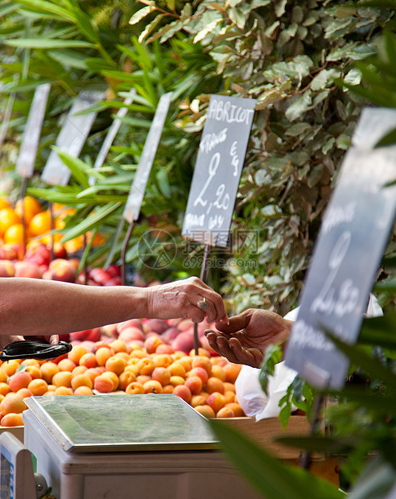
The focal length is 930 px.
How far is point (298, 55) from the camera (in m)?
1.897
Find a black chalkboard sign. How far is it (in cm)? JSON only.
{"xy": [217, 169], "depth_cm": 184.5}
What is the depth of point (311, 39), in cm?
193.1
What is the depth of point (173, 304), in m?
1.495
